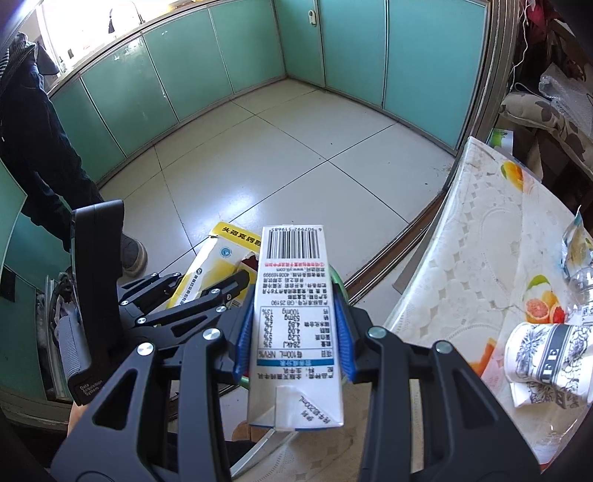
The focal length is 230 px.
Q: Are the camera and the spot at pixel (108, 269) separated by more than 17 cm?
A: no
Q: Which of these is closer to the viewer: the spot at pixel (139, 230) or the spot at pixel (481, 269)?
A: the spot at pixel (481, 269)
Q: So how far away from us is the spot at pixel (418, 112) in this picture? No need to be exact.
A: 80 cm
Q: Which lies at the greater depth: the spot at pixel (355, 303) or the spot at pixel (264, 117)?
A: the spot at pixel (264, 117)
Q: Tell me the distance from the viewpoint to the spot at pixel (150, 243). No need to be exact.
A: 76 cm
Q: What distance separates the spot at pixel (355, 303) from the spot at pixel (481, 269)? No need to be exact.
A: 46 cm
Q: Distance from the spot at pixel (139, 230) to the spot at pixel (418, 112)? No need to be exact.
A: 131 cm
